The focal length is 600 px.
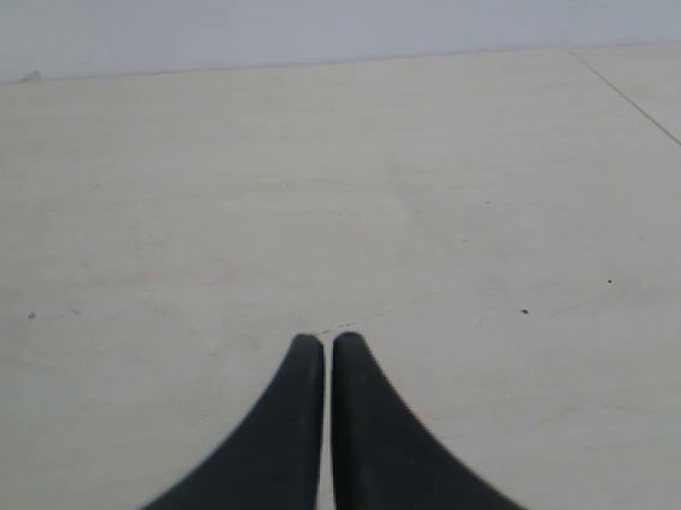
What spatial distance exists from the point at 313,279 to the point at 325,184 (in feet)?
0.365

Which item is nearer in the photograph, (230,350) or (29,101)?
(230,350)

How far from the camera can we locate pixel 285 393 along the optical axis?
3.63 inches

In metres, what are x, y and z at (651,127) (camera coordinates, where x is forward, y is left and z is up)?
(0.538, -0.279, 0.115)

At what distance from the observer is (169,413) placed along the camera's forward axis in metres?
0.309

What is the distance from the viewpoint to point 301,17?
2.026ft

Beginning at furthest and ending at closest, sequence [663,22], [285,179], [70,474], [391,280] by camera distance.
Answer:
1. [663,22]
2. [285,179]
3. [391,280]
4. [70,474]

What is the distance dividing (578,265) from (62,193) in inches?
14.97

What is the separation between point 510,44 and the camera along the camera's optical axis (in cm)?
67.3

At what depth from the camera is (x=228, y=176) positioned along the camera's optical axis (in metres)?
0.480

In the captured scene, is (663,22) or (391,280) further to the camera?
(663,22)

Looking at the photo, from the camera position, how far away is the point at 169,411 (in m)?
0.310

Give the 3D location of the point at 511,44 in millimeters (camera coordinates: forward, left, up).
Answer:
(674, -196, 241)

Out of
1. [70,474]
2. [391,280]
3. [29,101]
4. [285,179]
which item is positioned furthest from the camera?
[29,101]

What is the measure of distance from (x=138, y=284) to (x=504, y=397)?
23.0 centimetres

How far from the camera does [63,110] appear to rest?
57.2cm

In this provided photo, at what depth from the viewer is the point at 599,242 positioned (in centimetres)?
41.1

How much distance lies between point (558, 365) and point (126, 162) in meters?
0.366

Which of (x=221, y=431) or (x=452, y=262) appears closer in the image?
(x=221, y=431)

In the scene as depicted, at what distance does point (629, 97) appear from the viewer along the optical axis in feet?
1.917

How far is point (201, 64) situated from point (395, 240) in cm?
35.2

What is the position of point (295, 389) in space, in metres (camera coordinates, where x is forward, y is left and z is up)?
(0.093, 0.007, -0.021)

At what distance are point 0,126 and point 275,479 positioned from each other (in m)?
0.584
